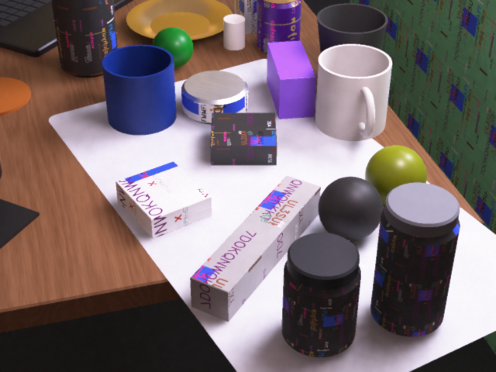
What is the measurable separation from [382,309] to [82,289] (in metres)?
0.290

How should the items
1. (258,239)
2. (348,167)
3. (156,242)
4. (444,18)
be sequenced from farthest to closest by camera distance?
(444,18) → (348,167) → (156,242) → (258,239)

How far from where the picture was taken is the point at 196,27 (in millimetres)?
1324

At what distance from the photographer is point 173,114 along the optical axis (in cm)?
110.4

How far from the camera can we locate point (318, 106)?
1.086m

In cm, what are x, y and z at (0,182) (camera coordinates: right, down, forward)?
(-28.2, -0.4, 100.4)

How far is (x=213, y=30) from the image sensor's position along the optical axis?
51.06 inches

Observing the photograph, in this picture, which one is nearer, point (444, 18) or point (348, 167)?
point (348, 167)

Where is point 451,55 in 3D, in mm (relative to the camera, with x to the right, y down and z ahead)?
(371, -238, 1606)

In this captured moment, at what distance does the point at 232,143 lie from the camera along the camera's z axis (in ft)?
3.344

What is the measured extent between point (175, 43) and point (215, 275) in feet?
1.529

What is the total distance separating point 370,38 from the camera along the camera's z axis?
1.110 m

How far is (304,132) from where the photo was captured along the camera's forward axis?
3.584 ft

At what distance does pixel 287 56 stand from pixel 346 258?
447 mm

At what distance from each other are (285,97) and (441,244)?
41.0 centimetres

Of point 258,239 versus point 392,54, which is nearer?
point 258,239

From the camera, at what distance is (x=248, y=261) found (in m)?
0.834
